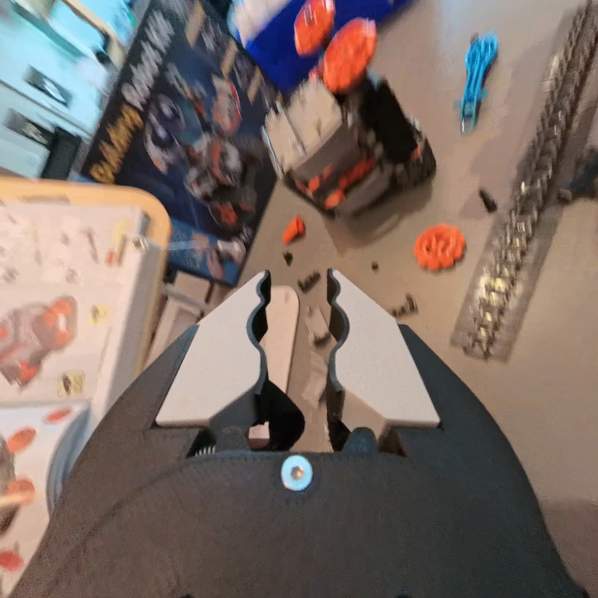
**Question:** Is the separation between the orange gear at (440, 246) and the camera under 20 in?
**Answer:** Yes

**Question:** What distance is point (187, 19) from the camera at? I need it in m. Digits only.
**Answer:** 0.297

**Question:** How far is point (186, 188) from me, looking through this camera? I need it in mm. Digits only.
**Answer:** 337

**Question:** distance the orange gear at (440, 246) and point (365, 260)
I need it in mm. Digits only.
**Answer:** 76

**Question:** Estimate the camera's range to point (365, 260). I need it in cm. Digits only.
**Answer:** 27.7

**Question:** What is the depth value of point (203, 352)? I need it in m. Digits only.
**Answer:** 0.081

